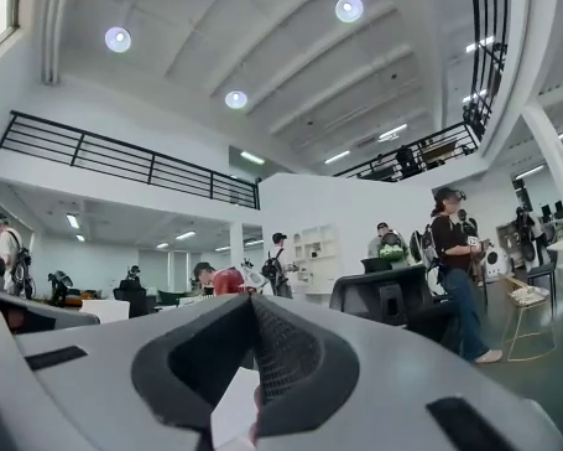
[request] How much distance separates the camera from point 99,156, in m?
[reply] 2.345 metres
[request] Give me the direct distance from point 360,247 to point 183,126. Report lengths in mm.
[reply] 4815 millimetres
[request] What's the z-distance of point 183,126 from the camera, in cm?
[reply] 382.7 centimetres
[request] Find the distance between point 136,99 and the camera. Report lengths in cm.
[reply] 288.5 centimetres
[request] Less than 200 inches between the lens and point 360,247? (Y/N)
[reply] Y
